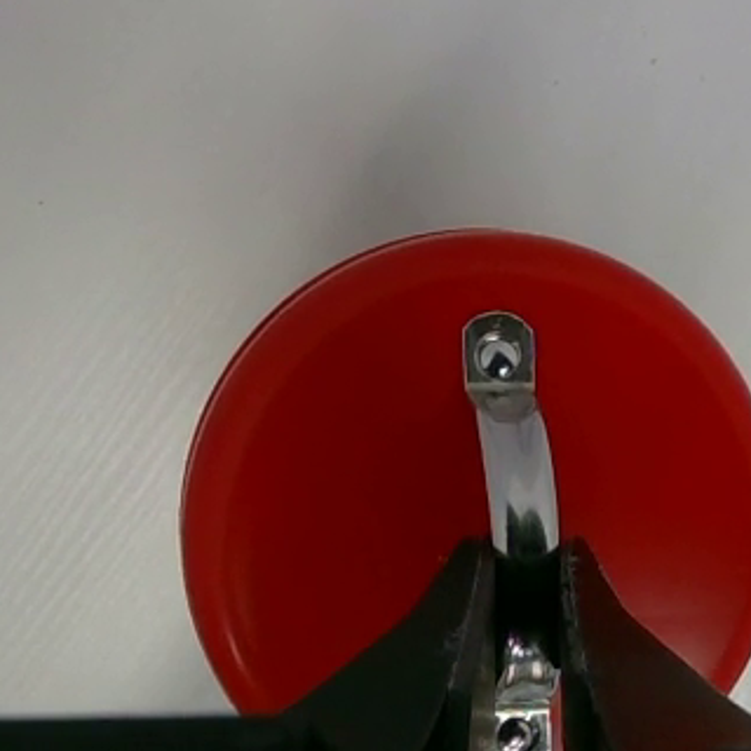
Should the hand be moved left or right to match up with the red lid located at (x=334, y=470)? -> left
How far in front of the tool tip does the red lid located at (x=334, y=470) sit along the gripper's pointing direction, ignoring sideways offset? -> 2 centimetres
